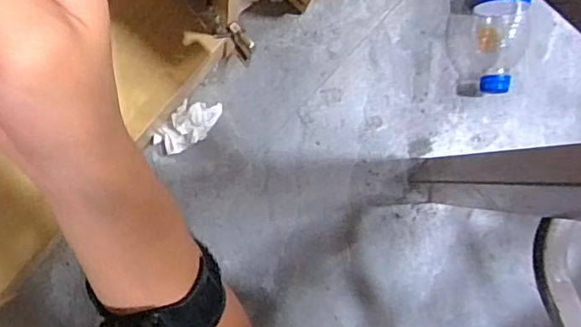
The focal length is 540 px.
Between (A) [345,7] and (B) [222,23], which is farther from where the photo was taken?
(A) [345,7]

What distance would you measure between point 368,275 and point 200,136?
0.863 feet

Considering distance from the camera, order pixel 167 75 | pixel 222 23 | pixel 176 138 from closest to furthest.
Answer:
pixel 222 23 → pixel 167 75 → pixel 176 138

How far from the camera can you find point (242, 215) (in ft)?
2.147

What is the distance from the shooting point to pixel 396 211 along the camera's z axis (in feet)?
2.219

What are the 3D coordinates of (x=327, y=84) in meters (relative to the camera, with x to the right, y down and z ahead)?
(0.038, -0.094, 0.672)

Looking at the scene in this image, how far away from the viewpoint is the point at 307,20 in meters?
0.670

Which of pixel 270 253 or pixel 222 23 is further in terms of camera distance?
pixel 270 253

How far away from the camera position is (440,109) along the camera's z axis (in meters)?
0.687

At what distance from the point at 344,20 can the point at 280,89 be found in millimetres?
111

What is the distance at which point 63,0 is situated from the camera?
0.533 ft

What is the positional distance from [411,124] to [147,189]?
504 mm

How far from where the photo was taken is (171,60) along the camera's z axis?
1.811 ft

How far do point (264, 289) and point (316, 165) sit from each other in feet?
0.532

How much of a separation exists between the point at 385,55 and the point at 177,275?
0.480 m

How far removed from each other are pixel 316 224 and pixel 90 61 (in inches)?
20.15

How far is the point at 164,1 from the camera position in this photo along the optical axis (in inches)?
21.57

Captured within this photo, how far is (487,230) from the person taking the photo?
0.692 meters

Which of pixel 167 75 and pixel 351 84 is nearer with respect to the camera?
pixel 167 75

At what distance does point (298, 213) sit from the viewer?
66.0 cm

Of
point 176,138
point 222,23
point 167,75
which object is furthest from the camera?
point 176,138

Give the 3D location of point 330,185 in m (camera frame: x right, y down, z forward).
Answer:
(0.043, 0.027, 0.663)

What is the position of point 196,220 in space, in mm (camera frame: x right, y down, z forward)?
(-116, 68, 643)
